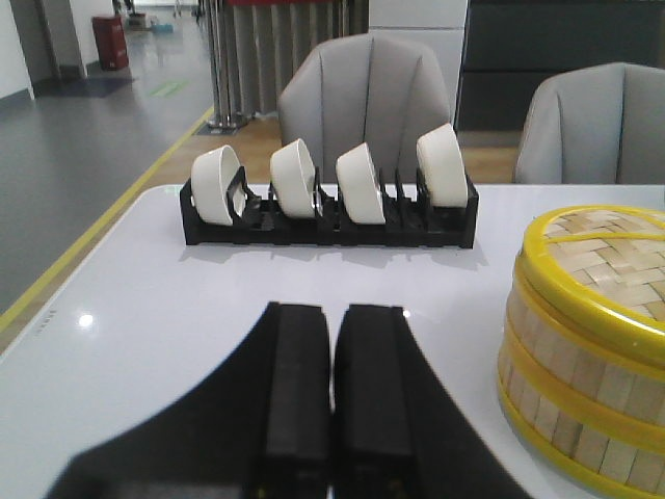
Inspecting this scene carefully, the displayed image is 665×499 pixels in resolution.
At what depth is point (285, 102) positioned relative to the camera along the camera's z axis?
146.1cm

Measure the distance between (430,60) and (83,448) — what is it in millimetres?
1303

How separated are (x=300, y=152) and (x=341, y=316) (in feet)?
0.854

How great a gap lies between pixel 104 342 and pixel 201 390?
0.508m

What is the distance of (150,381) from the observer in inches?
18.92

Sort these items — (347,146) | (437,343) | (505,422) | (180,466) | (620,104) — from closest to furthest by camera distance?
(180,466) < (505,422) < (437,343) < (620,104) < (347,146)

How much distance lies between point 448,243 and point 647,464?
0.387 metres

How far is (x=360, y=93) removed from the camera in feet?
5.009

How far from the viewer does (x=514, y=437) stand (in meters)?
0.422

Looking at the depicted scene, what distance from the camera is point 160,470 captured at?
0.207ft

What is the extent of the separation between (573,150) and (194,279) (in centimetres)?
80.6

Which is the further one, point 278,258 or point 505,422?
point 278,258

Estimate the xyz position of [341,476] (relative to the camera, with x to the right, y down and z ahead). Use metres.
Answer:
(0.001, 0.037, 0.075)

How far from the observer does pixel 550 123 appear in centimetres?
102.1

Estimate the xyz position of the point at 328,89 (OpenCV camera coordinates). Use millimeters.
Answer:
(-14, -405, 1514)

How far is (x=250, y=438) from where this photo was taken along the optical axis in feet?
0.233

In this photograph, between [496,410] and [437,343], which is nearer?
[496,410]

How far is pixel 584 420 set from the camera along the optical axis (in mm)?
363

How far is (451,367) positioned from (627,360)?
0.191 meters

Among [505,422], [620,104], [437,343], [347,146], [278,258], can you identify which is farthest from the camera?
[347,146]

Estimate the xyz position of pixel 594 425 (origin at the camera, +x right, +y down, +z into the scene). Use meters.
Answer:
(0.183, 0.139, 0.359)

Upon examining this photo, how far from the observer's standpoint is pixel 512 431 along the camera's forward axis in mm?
428

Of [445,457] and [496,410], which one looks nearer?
[445,457]
